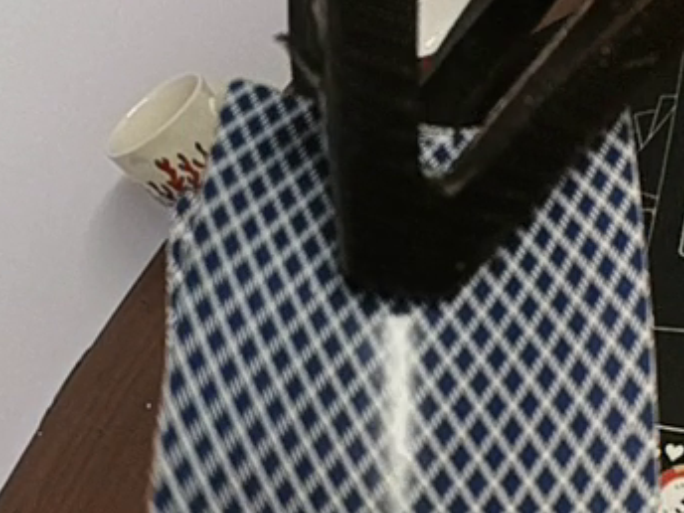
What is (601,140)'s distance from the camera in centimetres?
7.9

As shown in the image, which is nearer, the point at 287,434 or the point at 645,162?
the point at 287,434

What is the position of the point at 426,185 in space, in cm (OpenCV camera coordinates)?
(0.9, -0.8, 7.3)

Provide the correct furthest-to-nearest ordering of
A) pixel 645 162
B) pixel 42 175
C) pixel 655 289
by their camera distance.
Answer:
1. pixel 42 175
2. pixel 645 162
3. pixel 655 289

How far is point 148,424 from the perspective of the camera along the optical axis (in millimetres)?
477

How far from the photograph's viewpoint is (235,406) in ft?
0.232

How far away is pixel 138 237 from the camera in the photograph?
2.071ft

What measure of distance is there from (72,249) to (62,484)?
0.211 metres

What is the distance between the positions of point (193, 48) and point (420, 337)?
64.2 centimetres

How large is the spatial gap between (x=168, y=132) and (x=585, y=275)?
1.394ft

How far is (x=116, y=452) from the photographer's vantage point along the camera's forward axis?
0.476 meters

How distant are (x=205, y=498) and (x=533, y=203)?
0.163ft

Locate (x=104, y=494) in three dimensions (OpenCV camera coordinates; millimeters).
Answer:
(-179, 171, 453)

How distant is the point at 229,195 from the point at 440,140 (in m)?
0.027

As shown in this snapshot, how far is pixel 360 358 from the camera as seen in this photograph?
7.3 centimetres

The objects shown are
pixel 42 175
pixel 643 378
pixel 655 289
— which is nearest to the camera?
pixel 643 378

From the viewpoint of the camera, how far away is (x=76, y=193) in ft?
1.910

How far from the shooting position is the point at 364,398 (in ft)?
0.234

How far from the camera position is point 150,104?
0.521 m

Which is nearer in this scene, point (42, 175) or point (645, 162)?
point (645, 162)

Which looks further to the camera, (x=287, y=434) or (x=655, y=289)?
(x=655, y=289)

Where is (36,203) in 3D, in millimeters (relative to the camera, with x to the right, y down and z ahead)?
(-273, -48, 555)
